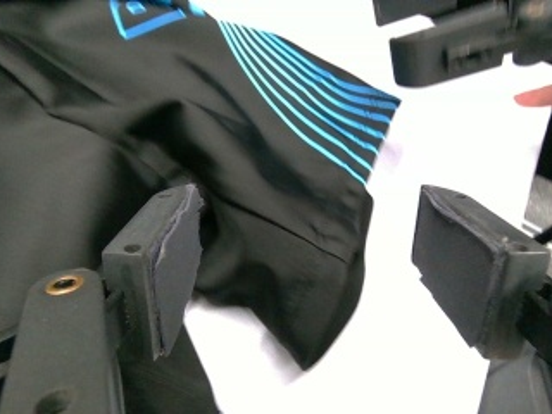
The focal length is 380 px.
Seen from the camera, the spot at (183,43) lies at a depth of 219mm.
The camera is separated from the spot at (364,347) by 150mm.
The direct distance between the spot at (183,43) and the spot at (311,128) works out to 92mm.
